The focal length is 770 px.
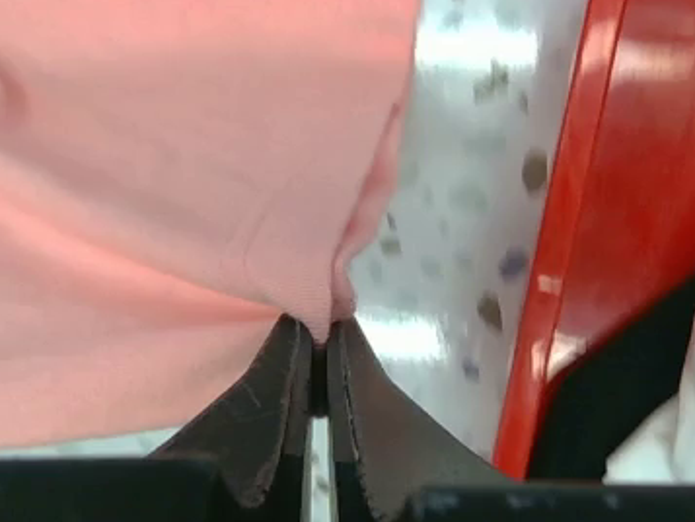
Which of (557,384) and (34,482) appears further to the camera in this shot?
(557,384)

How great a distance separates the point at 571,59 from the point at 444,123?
0.065 metres

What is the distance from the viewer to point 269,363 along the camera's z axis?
0.372ft

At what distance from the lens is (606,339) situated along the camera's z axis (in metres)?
0.369

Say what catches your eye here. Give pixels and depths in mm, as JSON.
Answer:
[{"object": "pink cloth", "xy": [41, 53], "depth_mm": 198}]

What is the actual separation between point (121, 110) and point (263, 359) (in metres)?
0.110

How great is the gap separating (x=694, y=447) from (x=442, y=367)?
0.118 metres

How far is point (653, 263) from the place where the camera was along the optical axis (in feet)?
1.185

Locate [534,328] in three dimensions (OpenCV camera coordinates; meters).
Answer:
(0.072, 0.026, 0.301)

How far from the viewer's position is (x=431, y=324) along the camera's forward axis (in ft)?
1.262

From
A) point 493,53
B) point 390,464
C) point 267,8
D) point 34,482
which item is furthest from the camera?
point 493,53

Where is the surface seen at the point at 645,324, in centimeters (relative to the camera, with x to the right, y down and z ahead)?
(13.9, 2.9, 36.2)

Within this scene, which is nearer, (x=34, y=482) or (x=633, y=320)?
(x=34, y=482)

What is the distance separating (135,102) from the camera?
200mm

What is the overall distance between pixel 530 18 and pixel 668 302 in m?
0.147

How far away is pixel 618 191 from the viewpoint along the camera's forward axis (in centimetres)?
35.8

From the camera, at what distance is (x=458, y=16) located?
359mm

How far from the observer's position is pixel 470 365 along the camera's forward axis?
38.5cm
